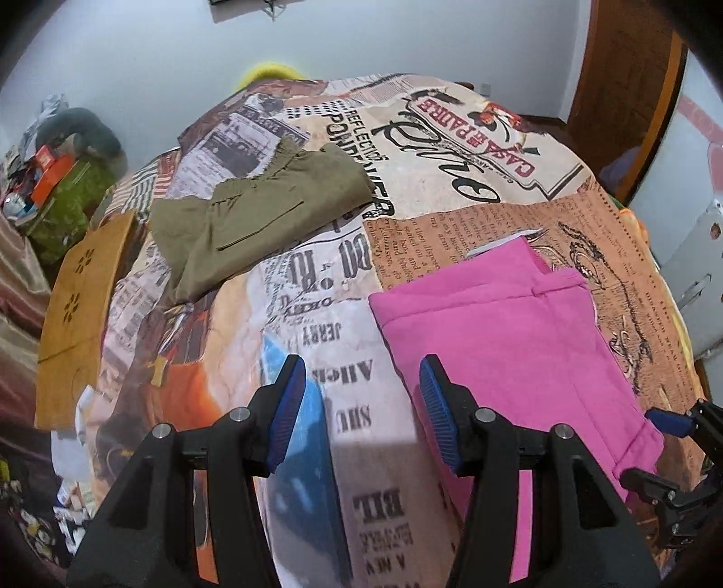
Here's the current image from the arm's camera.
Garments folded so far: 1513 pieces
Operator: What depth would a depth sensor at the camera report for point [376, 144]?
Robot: 16.9 in
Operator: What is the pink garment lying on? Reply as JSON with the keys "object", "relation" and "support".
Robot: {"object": "pink garment", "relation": "on", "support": "printed bedspread"}
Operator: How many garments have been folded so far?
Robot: So far, 1513 pieces have been folded.
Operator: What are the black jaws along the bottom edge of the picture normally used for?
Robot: Gripping and picking up objects
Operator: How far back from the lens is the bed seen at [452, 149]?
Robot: 14.9 in
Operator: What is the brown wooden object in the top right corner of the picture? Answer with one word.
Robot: Door
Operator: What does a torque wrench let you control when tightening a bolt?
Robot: How much turning force is applied
